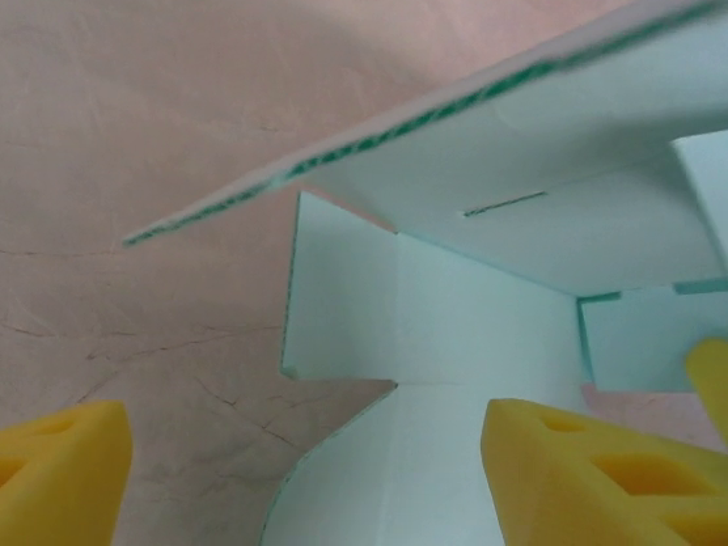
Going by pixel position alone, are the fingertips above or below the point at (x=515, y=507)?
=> above
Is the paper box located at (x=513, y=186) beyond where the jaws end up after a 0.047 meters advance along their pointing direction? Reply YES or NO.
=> NO
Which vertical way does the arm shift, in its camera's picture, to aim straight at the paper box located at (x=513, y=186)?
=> up
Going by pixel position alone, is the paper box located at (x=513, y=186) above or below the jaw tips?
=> above
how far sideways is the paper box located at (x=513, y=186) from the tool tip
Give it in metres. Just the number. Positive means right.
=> 0.046
